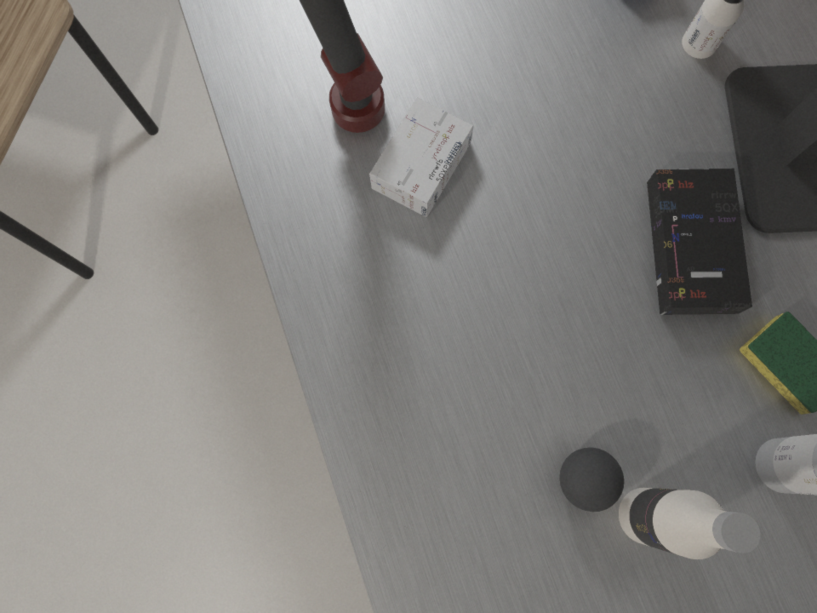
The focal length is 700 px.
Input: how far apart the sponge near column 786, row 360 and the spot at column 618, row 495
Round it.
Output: 10 in
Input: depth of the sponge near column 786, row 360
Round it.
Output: 31 in
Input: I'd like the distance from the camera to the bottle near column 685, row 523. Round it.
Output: 24 in
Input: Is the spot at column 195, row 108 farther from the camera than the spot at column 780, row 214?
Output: yes
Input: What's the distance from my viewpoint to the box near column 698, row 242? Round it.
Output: 32 in
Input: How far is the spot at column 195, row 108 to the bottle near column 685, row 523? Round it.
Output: 59 in
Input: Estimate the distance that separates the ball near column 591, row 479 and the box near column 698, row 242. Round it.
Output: 12 in
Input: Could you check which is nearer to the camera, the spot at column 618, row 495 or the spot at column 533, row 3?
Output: the spot at column 618, row 495
